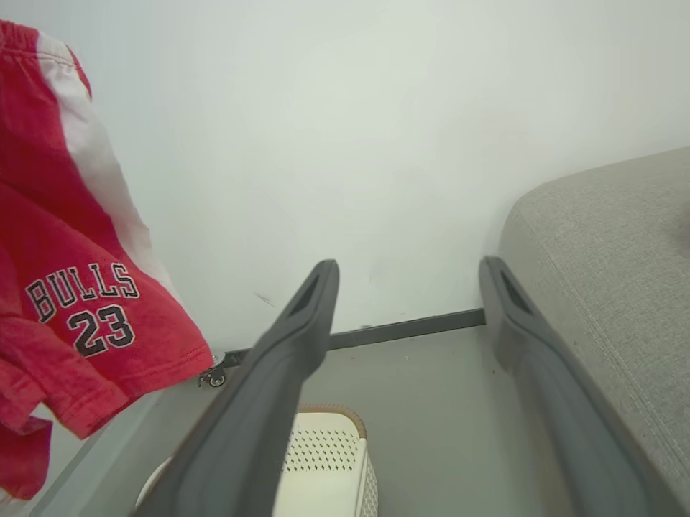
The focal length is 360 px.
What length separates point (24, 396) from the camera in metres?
0.20

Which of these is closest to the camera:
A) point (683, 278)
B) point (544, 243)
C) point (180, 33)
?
point (683, 278)

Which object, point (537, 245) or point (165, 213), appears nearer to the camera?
point (537, 245)

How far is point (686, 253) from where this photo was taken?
25.3 centimetres

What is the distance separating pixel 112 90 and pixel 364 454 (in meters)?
0.65

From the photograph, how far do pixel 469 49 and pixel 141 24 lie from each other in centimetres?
46.3

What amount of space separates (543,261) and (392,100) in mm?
319

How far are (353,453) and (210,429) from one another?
1.781ft

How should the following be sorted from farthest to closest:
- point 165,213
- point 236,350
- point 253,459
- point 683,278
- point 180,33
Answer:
point 236,350 → point 165,213 → point 180,33 → point 683,278 → point 253,459

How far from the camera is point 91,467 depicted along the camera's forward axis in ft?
2.31

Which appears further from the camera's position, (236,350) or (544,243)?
(236,350)

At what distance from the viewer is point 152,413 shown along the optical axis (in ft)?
2.76

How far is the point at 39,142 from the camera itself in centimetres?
17.9

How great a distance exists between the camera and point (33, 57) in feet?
0.56

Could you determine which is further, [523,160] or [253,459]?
[523,160]

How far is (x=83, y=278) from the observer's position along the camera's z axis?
21.3 cm

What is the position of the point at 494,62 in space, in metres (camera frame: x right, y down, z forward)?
(0.209, -0.276, 0.468)

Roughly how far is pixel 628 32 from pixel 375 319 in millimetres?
638

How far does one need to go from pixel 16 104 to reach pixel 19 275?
0.289 feet

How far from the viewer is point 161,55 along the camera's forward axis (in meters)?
0.54

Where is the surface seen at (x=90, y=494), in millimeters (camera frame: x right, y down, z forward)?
(-470, 438, 691)

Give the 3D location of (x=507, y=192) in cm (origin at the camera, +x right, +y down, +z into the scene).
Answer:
(27.1, -11.1, 56.3)

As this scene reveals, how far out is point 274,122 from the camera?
57.0cm
